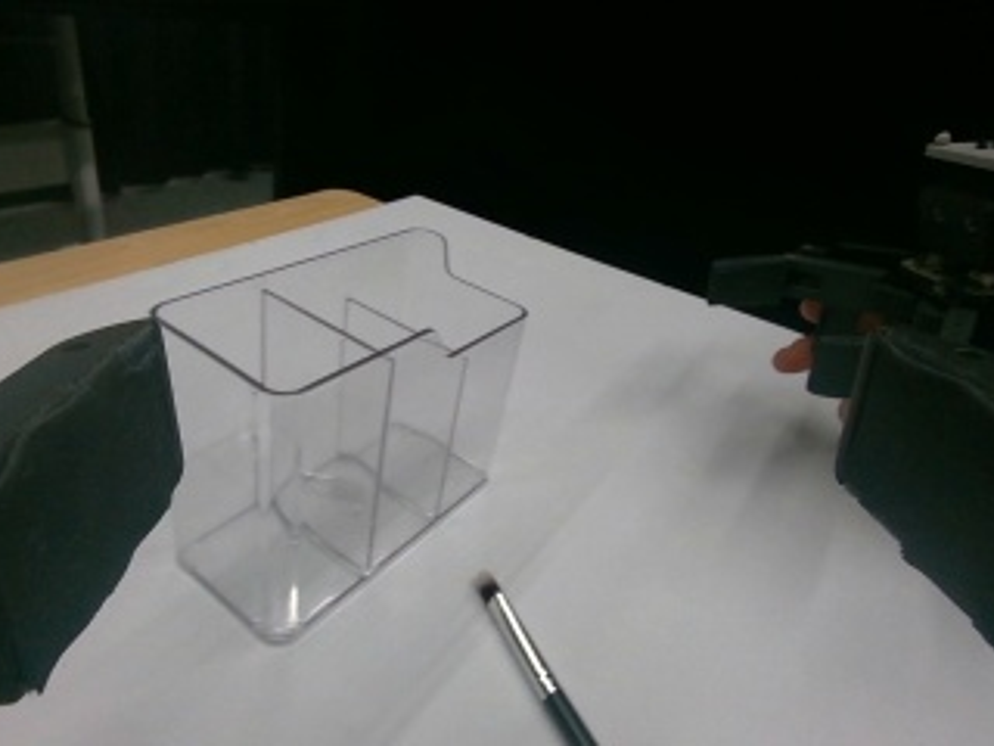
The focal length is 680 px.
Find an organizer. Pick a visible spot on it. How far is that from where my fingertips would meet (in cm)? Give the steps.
Where the fingertips would meet: pixel (520, 385), depth ≈ 11.2 cm
Organizer: pixel (337, 421), depth ≈ 19.1 cm
Ahead = object depth - fingertip depth = 19.1 - 11.2 = 7.9 cm
Right of the fingertips ≈ -4.5 cm
Down from the fingertips ≈ 1.2 cm
Straight-line distance = sqrt(ahead^2 + right^2 + down^2) = sqrt(7.9^2 + (-4.5)^2 + 1.2^2) = 9.2 cm
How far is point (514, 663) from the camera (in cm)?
23.3
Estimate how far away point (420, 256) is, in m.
0.286
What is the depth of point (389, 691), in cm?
21.7
